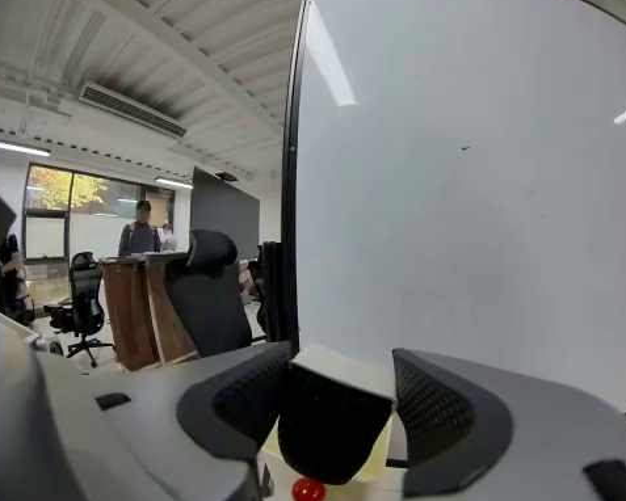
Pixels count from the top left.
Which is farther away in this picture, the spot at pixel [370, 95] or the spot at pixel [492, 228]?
spot at pixel [370, 95]
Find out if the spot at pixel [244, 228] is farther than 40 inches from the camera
Yep.
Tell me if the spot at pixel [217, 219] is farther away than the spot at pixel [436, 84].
Yep.
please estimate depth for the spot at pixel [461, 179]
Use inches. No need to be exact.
7
